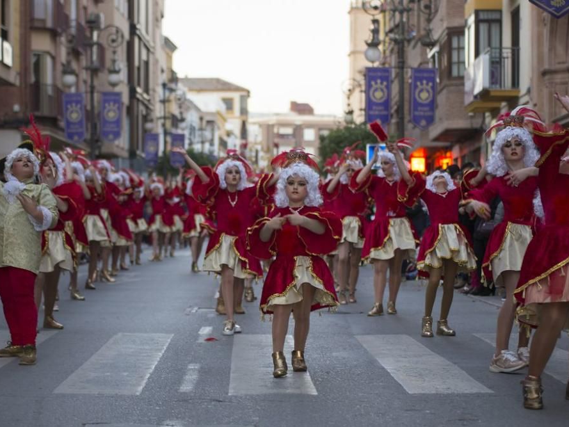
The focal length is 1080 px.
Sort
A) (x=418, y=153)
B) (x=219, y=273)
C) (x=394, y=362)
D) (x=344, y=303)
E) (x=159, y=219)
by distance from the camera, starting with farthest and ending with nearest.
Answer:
(x=418, y=153) > (x=159, y=219) > (x=344, y=303) > (x=219, y=273) > (x=394, y=362)

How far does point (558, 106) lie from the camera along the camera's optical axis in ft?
84.4

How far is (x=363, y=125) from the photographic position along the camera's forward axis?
2252 inches

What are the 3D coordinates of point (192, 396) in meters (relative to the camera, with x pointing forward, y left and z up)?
(7.51, 0.64, -1.27)

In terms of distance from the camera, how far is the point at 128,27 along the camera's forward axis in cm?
6520

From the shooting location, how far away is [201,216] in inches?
945

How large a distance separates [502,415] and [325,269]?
2.29 metres

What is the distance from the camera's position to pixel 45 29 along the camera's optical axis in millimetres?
40738

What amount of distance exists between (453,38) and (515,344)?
26477mm

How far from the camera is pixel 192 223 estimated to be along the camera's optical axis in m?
23.2

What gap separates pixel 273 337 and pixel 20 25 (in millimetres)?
31529

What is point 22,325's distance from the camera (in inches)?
361

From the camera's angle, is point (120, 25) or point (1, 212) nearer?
point (1, 212)

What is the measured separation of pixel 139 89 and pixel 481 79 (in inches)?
1628

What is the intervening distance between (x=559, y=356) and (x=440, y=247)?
2017 millimetres

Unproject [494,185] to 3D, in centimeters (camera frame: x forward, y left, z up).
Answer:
(903, -175, 23)

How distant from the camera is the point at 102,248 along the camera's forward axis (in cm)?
2005

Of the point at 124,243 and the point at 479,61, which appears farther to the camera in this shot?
the point at 479,61

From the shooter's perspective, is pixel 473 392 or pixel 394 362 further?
pixel 394 362

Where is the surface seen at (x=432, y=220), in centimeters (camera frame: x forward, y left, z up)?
(1155, -157, -8)

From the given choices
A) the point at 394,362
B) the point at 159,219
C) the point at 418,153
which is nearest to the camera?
the point at 394,362

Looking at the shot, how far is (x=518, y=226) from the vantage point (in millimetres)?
9071

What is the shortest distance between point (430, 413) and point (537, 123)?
266 cm
